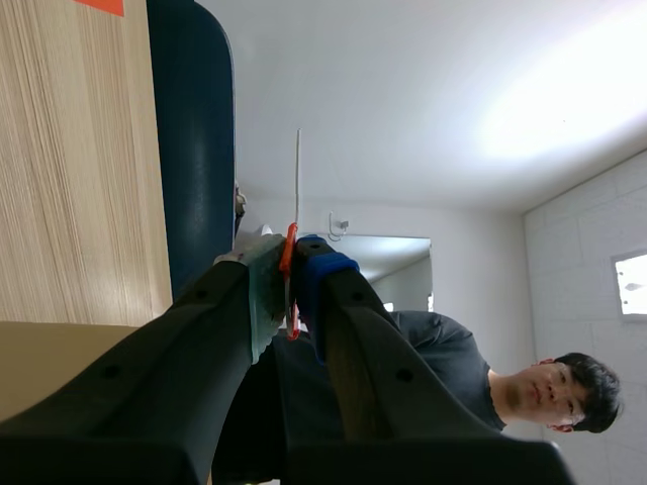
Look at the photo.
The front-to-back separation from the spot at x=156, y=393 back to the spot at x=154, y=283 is 42.5cm.
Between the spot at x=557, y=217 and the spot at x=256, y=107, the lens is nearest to the spot at x=256, y=107.
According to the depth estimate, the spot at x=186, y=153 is 53.4cm from the camera.
